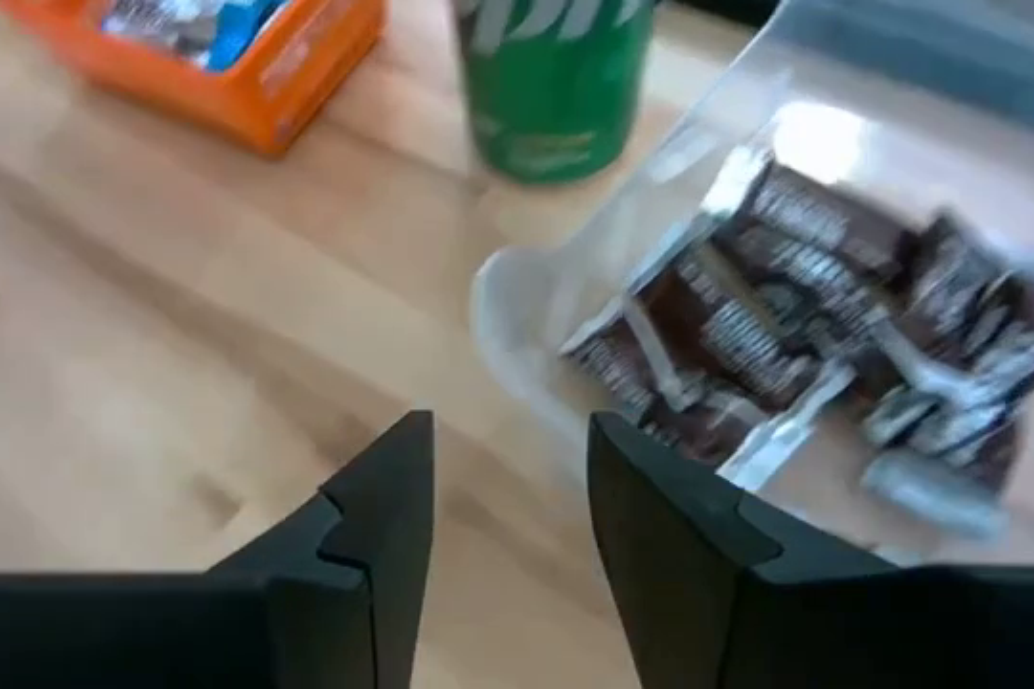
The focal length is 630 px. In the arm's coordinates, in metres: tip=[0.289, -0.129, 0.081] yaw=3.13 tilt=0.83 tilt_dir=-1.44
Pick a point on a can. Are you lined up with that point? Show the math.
Can: pixel (556, 87)
Going straight down, the gripper lands at: (547, 533)
Gap right in the image ≈ 0.011 m
Gap up in the image ≈ 0.123 m
Image right, in the arm's axes = (cos(yaw), sin(yaw)) = (cos(3.13), sin(3.13)) = (-1.000, 0.012)
Image up, in the arm's axes = (-sin(yaw), cos(yaw)) = (-0.012, -1.000)
Move = gap right × image right + gap up × image up = 0.011 × (-1.000, 0.012) + 0.123 × (-0.012, -1.000) = (-0.012, -0.123) m
Goal = tip + move = (0.289, -0.129) + (-0.012, -0.123) = (0.277, -0.252) m
Length of the move = √((-0.012)² + (-0.123)²) = 0.124 m
Lined up (within 0.02 m)? 0.124 ≥ 0.02, so no
